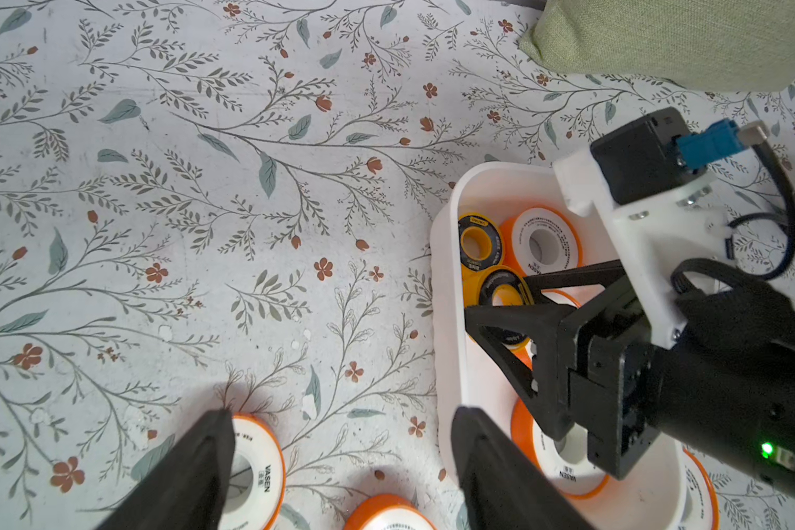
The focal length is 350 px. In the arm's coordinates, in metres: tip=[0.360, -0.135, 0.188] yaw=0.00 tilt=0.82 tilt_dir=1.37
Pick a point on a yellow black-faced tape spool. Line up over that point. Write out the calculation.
Yellow black-faced tape spool: at (480, 236)
Spot straight below the gripper: (303, 381)
Error right in the image ≈ 0.148 m
Error up in the image ≈ 0.110 m
Image right, in the arm's axes = (cos(yaw), sin(yaw)) = (cos(0.00), sin(0.00)) = (1.000, 0.000)
Image up, in the arm's axes = (-sin(yaw), cos(yaw)) = (0.000, 1.000)
Move = error right × image right + error up × image up = 0.148 × (1.000, 0.000) + 0.110 × (0.000, 1.000) = (0.148, 0.110) m
New position = tip + move = (0.360, -0.135) + (0.148, 0.110) = (0.508, -0.025) m
Distance to move = √(0.148² + 0.110²) = 0.184 m
Lined up to begin with (within 0.02 m)? 0.184 ≥ 0.02, so no
